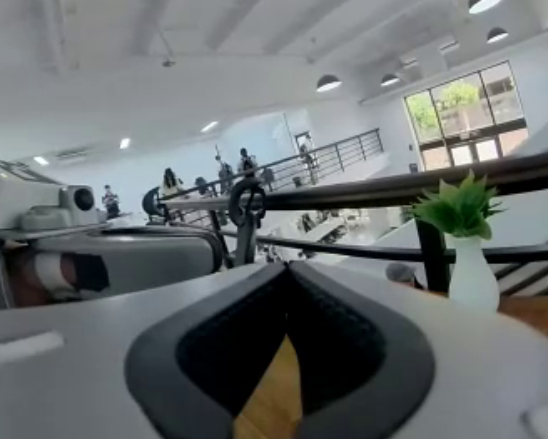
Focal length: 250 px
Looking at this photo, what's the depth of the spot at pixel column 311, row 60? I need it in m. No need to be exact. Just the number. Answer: 5.2
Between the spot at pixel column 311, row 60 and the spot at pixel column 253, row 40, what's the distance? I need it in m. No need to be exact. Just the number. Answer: 1.6
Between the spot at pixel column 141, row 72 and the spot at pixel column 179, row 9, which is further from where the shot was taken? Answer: spot at pixel column 141, row 72
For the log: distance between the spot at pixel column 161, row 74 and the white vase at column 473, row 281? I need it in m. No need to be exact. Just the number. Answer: 5.4
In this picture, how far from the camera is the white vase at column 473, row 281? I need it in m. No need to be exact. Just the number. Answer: 0.4
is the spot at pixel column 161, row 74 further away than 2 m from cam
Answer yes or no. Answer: Yes.
